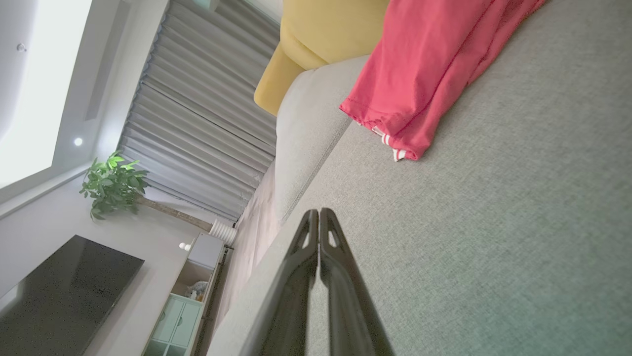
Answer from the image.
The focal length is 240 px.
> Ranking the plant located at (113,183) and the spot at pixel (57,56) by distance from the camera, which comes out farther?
plant located at (113,183)
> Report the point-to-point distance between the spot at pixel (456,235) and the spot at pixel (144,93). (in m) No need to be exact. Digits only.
4.2
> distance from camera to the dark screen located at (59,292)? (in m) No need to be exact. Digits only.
1.9
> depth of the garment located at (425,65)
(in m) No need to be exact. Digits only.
0.2
